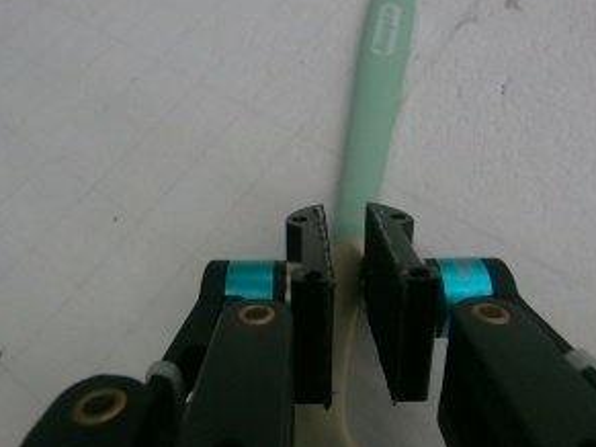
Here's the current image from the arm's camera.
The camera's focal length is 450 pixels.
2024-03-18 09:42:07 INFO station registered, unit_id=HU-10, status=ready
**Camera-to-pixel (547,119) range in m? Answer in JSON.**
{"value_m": 0.132}

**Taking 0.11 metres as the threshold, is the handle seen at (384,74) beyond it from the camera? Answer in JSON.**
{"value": true}

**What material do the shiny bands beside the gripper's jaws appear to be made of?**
The shiny bands appear to be made of coloured metal.

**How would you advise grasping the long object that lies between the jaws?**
Close the jaws gently and evenly.

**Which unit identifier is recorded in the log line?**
The recorded unit identifier is HU-10.

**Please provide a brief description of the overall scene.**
A black two-jaw gripper with teal bands is positioned over a long, slender object with a pale green handle and a cream-coloured lower section. The object lies on a whitish surface with faint lines and a few small dark marks.

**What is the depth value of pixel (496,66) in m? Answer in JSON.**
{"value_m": 0.143}

